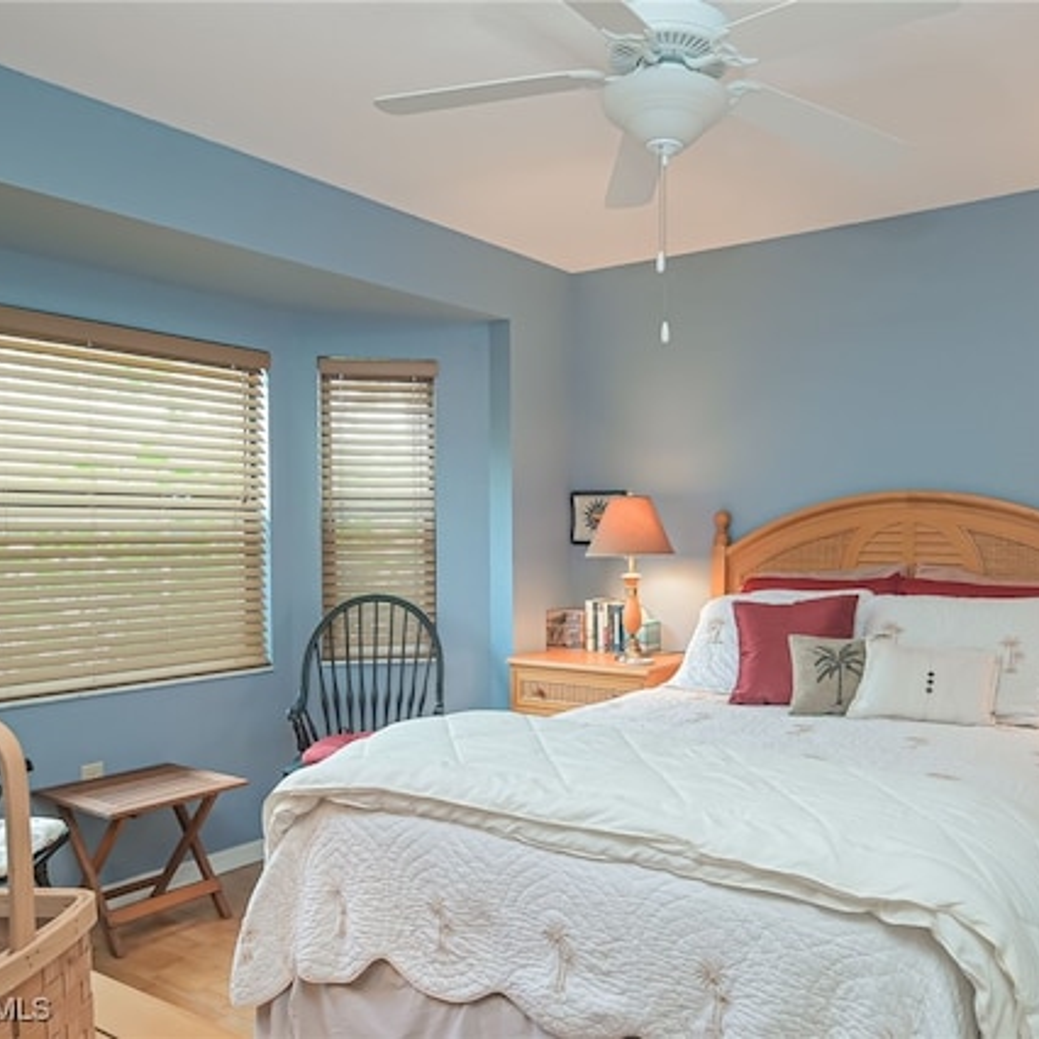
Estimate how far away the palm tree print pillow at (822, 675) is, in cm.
316.8
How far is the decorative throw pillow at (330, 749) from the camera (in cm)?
369.3
